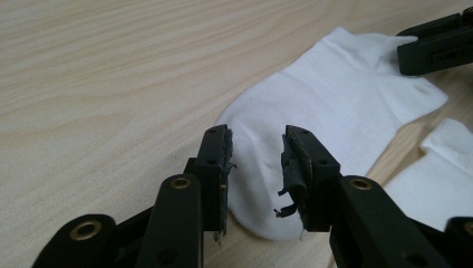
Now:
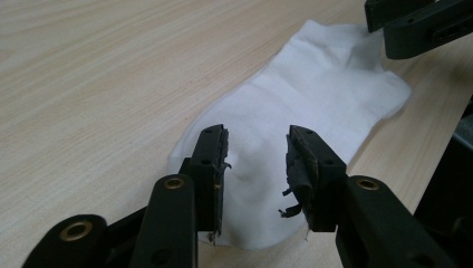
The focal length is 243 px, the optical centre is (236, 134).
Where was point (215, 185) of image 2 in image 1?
on the gripper
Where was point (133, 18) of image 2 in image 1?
[253, 79]
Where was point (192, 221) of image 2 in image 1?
on the gripper
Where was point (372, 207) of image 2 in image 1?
on the gripper
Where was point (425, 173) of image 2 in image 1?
out of view
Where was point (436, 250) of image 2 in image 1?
on the gripper
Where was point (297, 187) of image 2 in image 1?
on the gripper
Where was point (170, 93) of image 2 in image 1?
hidden
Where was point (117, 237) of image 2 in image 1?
on the gripper
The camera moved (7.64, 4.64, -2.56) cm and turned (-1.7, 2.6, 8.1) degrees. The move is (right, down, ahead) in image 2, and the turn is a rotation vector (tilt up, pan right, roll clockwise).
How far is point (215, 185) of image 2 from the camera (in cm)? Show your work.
In image 1: it moves with the camera, so can't triangulate
Depth ≈ 7.3 cm
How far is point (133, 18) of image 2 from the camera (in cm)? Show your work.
In image 1: (253, 79)
Lens distortion: small
Corrected for the turn = (253, 79) rotated by (1.7, -2.6, -8.1) degrees = (234, 70)
Parallax in x = 234 − 133 = 101 px
Pixels from centre = 234 − 236 = -2 px
Depth = (focal length × move right − pixels from centre × move ahead) / parallax = (243 × 7.64 − (-2) × (-2.56)) / 101 = (1856.52 − 5.12) / 101 = 1851.4 / 101 = 18.3 cm
